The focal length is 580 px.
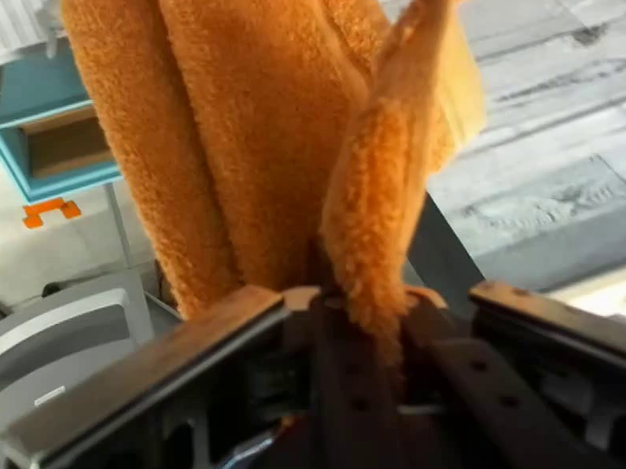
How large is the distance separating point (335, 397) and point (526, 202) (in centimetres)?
35.3

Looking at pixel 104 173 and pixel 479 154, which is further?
pixel 104 173

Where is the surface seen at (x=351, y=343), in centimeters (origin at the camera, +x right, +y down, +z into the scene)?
(0.7, 2.1, 11.3)

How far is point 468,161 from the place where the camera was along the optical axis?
44.3cm

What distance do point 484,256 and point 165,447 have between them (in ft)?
1.08

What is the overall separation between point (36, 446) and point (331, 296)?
0.07 meters

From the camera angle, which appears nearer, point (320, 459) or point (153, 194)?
point (320, 459)

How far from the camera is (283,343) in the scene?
117mm

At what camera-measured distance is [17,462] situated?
0.08 meters

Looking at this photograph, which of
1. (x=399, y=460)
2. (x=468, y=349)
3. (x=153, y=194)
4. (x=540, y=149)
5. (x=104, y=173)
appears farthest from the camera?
(x=104, y=173)

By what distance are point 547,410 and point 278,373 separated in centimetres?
4.7

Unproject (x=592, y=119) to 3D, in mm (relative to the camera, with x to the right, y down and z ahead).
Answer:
(209, -87, 463)

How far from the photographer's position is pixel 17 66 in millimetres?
550

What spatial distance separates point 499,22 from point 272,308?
495 mm

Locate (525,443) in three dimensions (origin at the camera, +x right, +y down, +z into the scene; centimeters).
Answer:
(3.0, 3.0, 8.8)

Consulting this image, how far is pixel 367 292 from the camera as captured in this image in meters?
0.13

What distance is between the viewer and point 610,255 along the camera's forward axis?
0.39m

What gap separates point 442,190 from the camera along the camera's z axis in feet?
1.40

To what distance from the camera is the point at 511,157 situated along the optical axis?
442 mm

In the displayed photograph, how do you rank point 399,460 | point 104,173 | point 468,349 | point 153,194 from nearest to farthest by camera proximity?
point 399,460, point 468,349, point 153,194, point 104,173

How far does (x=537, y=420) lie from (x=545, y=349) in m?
0.03

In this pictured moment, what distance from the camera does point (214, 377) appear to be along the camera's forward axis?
0.10 metres

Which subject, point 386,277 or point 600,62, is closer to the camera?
point 386,277
